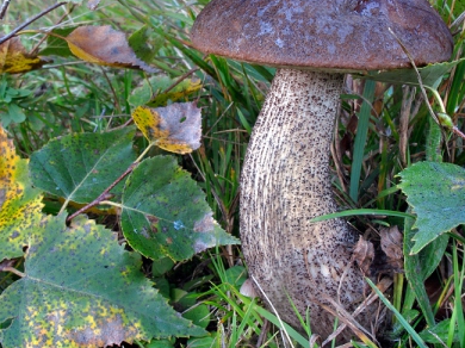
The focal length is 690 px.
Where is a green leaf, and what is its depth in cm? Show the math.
Location: (80, 296)
Opposite edges: (1, 296), (202, 329)
Apparent size = sqrt((202 - 1)**2 + (329 - 296)**2) = 204 px
Real size ~ 6.0 cm
Distance = focal length * real size / apparent size = 690 * 6.0 / 204 = 20.3 cm
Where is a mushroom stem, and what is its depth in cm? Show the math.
Location: (297, 200)
Opposite edges: (290, 69), (314, 331)
Apparent size = sqrt((314 - 290)**2 + (331 - 69)**2) = 263 px
Real size ~ 8.9 cm
Distance = focal length * real size / apparent size = 690 * 8.9 / 263 = 23.3 cm
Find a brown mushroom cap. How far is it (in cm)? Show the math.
Location: (323, 19)
Opposite edges: (199, 14), (447, 29)
Apparent size = sqrt((447 - 199)**2 + (29 - 14)**2) = 248 px
Real size ~ 7.2 cm
Distance = focal length * real size / apparent size = 690 * 7.2 / 248 = 20.0 cm
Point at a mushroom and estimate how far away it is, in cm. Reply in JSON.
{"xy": [307, 111], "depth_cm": 22.8}
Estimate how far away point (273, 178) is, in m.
0.23
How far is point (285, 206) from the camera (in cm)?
23.1
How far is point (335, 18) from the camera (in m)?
0.19
